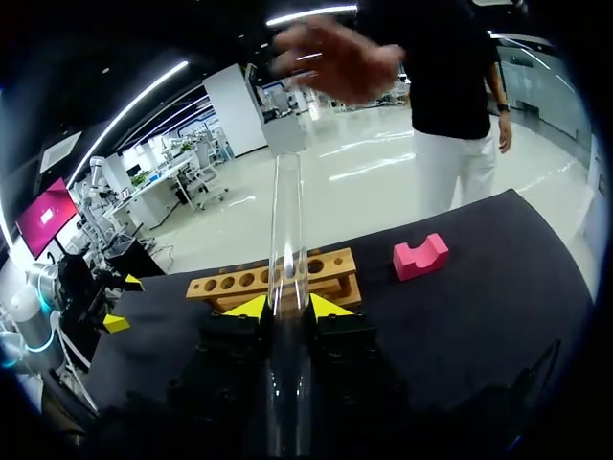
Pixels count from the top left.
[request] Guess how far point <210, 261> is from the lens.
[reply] 6.0ft
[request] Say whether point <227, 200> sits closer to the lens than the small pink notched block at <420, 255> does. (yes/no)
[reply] No
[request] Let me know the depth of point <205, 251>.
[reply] 6.5ft
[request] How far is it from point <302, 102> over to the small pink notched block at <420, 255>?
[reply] 20.3ft
